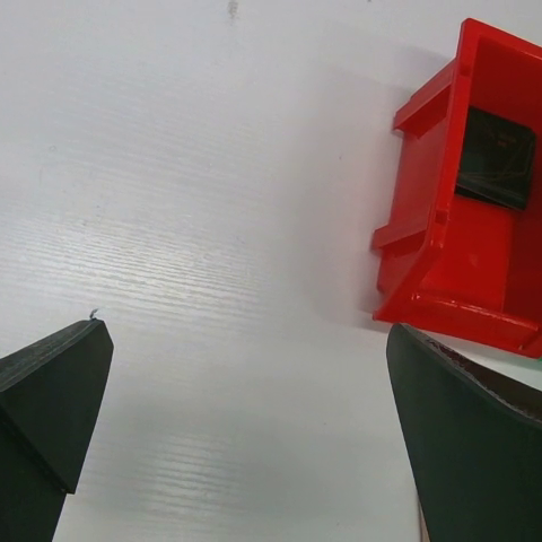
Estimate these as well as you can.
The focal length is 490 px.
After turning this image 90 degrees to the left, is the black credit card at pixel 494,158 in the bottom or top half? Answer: top
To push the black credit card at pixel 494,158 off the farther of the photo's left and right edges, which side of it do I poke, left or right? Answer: right
